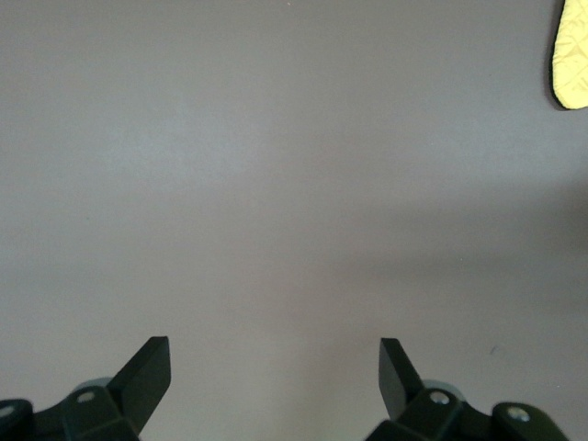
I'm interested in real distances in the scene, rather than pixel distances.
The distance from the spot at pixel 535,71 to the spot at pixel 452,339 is 46.7 cm.
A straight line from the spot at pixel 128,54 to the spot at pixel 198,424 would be 66.2 cm long.
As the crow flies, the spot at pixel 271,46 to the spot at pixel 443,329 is 56.2 cm.
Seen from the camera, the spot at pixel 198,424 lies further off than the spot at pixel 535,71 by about 9.6 cm.
